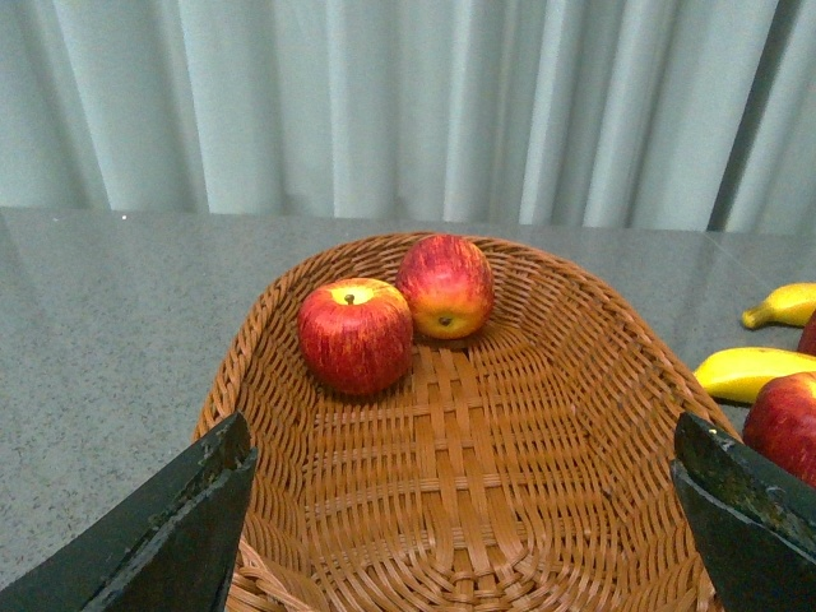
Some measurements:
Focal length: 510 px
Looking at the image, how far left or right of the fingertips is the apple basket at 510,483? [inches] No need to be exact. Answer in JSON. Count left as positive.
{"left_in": -2}

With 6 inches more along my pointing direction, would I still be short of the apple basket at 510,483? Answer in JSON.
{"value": false}

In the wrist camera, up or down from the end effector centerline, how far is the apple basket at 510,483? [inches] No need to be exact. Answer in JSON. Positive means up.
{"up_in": -6}

